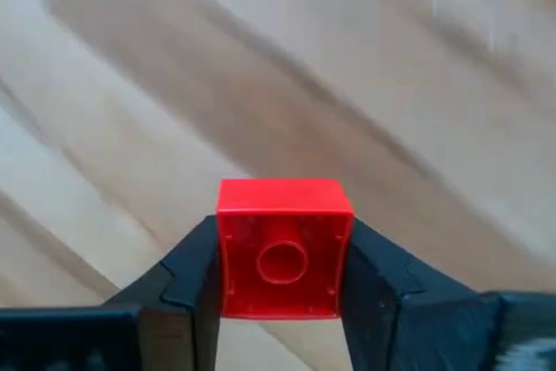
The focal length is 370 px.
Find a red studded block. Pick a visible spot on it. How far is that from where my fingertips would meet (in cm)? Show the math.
Where the fingertips would meet: pixel (274, 230), depth ≈ 10.9 cm
Red studded block: pixel (283, 207), depth ≈ 8.4 cm
Ahead = object depth - fingertip depth = 8.4 - 10.9 = -2.5 cm
Right of the fingertips ≈ -0.1 cm
Down from the fingertips ≈ -0.9 cm
Straight-line distance = √(ahead² + right² + down²) = √((-2.5)² + (-0.1)² + (-0.9)²) = 2.7 cm
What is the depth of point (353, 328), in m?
0.080
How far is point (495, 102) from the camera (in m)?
0.115
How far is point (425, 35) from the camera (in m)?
0.115
